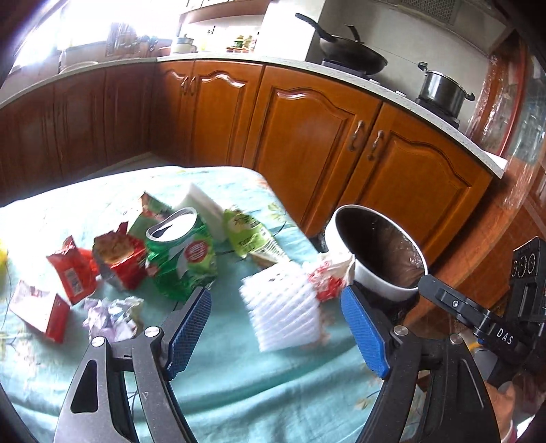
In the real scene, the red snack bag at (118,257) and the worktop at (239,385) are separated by 7 inches, point to point.
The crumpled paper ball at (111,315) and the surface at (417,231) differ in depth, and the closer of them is the crumpled paper ball at (111,315).
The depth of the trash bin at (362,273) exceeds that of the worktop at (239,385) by 5 inches.
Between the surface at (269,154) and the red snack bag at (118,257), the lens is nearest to the red snack bag at (118,257).
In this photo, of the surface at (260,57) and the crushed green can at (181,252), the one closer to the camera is the crushed green can at (181,252).
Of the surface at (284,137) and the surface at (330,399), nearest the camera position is the surface at (330,399).
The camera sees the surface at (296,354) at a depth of 8 inches.
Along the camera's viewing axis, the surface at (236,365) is 7 inches out.
